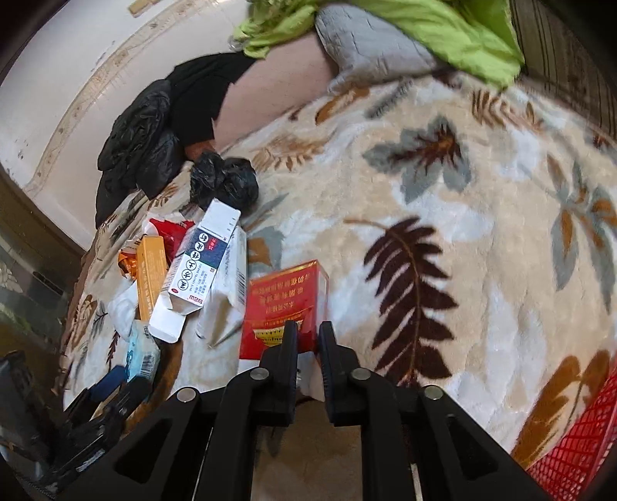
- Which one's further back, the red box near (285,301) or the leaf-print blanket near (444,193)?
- the leaf-print blanket
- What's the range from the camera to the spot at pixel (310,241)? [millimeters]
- 205 mm
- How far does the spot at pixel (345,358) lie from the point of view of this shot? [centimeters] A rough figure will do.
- 9 cm
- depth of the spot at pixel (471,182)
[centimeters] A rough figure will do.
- 16 cm
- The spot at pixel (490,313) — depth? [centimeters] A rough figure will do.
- 11 cm
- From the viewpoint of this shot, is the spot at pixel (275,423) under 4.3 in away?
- yes
